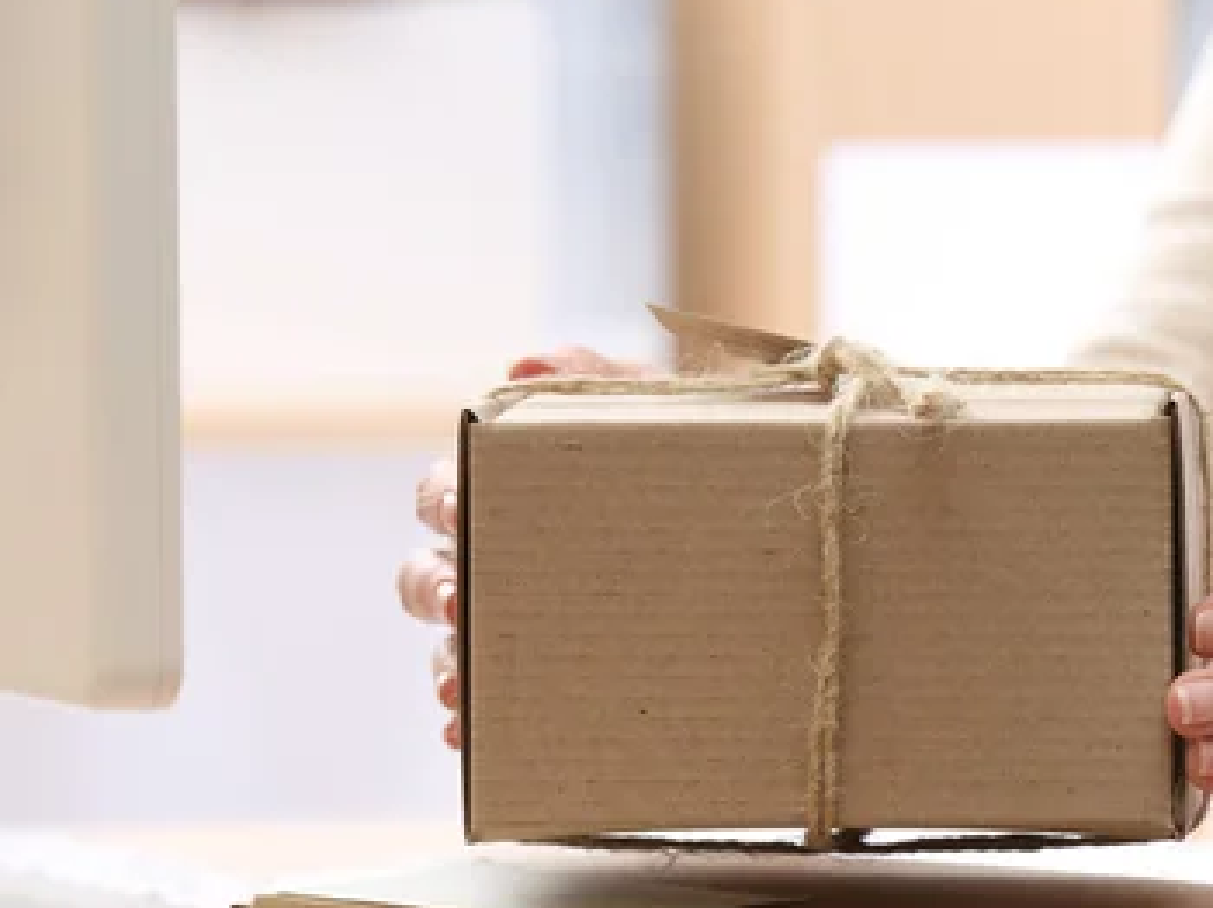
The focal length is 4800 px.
- In this picture, how far from the camera is the twine string, in m?
- 1.27 metres
- Give me the range from the camera to the twine knot. Report lengths in m.
- 1.30 metres
- What's the z-distance of the surface at (x=29, y=60) from the camera, in m?
- 1.24 metres
